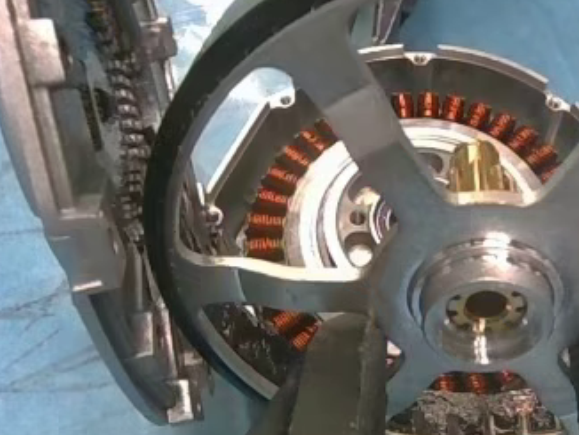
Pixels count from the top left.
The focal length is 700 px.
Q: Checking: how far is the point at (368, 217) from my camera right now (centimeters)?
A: roughly 14.9 cm
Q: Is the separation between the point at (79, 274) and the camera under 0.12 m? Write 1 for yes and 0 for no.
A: 1
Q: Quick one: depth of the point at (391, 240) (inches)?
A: roughly 3.3 in
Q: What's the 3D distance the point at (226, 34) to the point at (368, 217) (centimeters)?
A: roughly 8.0 cm
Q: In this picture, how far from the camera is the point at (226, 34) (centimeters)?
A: roughly 7.5 cm
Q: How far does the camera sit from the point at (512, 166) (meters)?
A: roughly 0.150 m
